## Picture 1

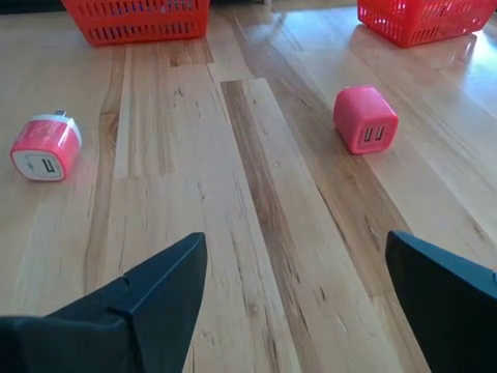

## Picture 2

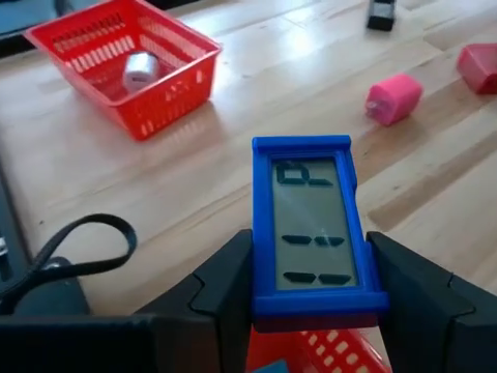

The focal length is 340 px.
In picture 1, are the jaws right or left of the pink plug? Right.
